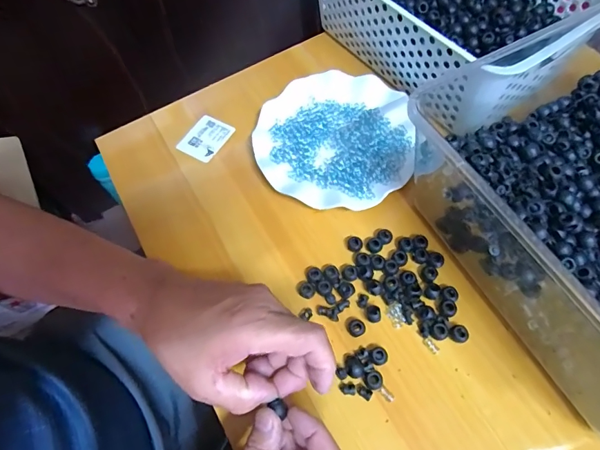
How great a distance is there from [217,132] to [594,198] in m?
0.399

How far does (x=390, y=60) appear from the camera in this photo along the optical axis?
1.484ft

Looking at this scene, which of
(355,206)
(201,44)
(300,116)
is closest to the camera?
(355,206)

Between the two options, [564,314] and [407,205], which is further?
[407,205]

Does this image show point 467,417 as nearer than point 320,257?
Yes

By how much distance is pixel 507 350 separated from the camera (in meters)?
0.340

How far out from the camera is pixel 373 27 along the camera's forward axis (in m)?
0.439

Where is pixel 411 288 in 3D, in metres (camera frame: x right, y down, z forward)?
(0.103, 0.059, 0.365)

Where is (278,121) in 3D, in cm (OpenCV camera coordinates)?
(-2.5, -12.1, 46.2)

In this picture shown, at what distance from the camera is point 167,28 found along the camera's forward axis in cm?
74.0

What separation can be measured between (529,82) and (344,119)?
0.192 metres

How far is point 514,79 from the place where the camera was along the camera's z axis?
1.207 feet

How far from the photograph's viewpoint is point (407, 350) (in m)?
0.350

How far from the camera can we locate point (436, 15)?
1.512ft

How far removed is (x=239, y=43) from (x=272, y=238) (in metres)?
0.591

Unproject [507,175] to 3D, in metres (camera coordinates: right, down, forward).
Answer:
(0.181, -0.043, 0.344)

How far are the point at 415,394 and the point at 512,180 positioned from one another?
0.665 ft

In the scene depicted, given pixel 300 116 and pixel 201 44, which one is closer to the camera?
pixel 300 116

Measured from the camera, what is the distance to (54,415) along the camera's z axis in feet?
0.948

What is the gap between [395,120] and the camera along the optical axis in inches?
17.75

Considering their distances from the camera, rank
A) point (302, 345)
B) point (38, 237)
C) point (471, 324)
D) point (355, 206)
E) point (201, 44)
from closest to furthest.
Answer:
point (302, 345) < point (38, 237) < point (471, 324) < point (355, 206) < point (201, 44)

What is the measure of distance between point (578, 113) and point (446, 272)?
21.1 centimetres

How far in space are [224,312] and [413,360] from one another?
185 millimetres
